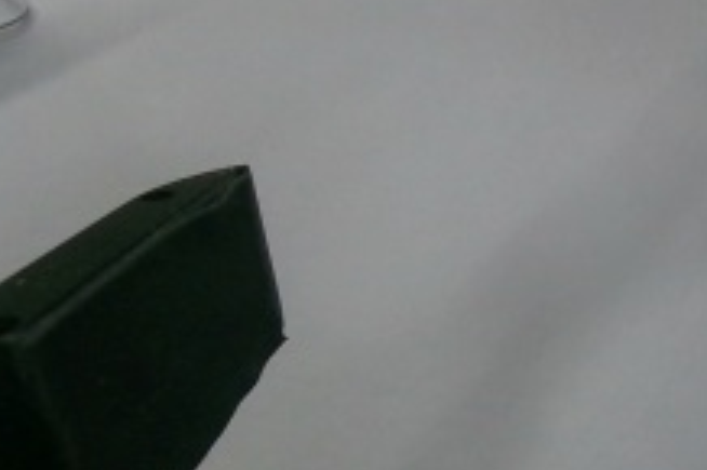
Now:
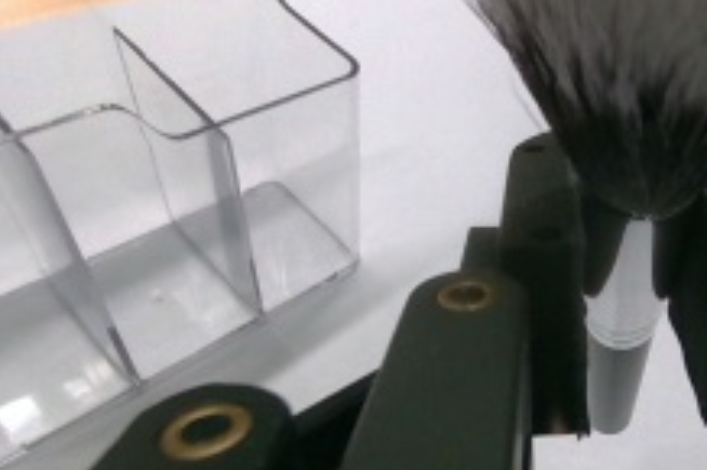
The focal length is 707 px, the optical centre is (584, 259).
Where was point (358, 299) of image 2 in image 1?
[23, 67]
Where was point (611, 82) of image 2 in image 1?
out of view
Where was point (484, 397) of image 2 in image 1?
on the gripper
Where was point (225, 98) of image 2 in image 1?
out of view
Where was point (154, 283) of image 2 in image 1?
out of view
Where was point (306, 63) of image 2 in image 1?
out of view
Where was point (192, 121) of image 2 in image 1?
out of view
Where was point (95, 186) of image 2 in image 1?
out of view
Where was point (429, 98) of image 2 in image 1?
out of view
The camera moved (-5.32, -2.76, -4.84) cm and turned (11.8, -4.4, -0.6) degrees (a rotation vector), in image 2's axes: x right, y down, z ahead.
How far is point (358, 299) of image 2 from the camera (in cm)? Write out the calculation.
Same point in image 1: (23, 67)
Lens distortion: too large to triangulate
Estimated depth ~ 25.5 cm
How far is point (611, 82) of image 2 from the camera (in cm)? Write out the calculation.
Same point in image 1: out of view, so can't triangulate
Estimated depth ~ 7.8 cm
